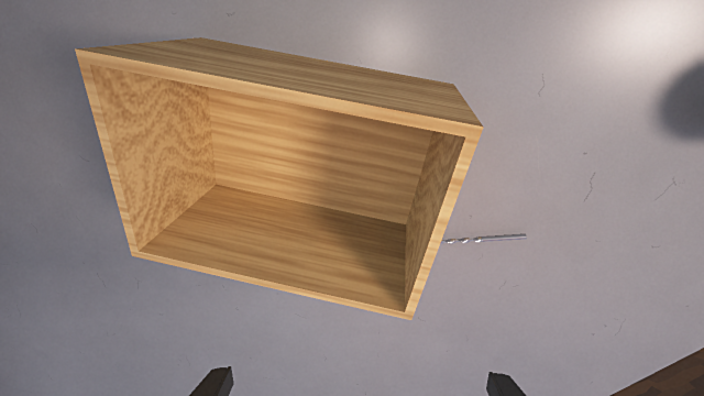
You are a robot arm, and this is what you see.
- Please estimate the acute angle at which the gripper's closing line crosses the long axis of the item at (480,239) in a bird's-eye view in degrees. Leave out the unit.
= 11
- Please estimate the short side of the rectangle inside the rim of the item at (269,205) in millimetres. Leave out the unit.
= 87
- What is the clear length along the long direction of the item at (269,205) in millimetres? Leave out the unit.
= 134
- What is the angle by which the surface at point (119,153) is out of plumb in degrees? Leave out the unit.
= 1
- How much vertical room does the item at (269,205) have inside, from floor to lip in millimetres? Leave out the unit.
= 74
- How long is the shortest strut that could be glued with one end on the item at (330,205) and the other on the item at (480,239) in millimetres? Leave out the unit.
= 16
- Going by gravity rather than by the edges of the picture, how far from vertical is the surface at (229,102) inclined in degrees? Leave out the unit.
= 90
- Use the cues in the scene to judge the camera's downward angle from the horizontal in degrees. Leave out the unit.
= 59
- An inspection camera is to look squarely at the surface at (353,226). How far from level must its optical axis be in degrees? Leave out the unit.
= 0
